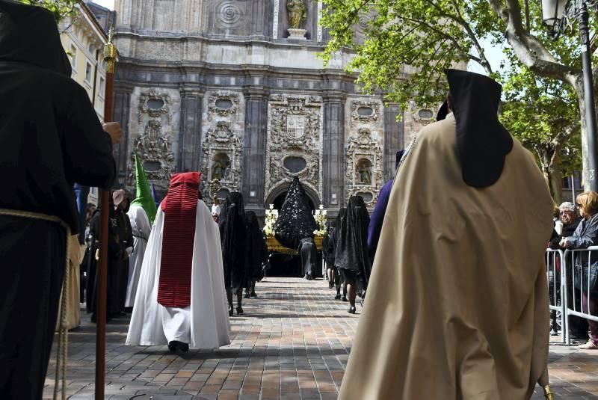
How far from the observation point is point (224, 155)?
113 feet

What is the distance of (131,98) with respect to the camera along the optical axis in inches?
1344

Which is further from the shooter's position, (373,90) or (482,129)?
(373,90)

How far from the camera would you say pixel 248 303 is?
1352cm

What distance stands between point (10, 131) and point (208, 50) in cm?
3382

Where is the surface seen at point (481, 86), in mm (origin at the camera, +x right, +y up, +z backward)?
(1007, 626, -3381)

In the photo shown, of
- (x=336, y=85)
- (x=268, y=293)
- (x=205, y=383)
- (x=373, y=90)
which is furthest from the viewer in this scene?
(x=336, y=85)

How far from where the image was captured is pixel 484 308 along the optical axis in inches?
127

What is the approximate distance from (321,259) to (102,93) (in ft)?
57.1

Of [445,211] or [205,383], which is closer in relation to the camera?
[445,211]

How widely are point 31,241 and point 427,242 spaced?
6.35 ft

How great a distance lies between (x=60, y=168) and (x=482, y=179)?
6.94ft

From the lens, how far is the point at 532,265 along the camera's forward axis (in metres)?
3.37

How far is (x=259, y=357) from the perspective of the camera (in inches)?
249

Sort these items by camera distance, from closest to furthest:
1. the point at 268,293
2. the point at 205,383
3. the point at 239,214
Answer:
the point at 205,383
the point at 239,214
the point at 268,293

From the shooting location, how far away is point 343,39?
1762 centimetres

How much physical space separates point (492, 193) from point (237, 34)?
3431 cm

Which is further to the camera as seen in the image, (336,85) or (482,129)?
(336,85)

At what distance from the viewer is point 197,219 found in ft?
22.8

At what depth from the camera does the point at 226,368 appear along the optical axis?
573 centimetres

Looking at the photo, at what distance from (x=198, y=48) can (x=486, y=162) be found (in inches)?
1305

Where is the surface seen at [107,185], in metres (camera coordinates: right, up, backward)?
(-0.90, 0.07, -2.88)

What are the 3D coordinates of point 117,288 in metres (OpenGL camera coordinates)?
(-2.96, -1.45, -10.01)
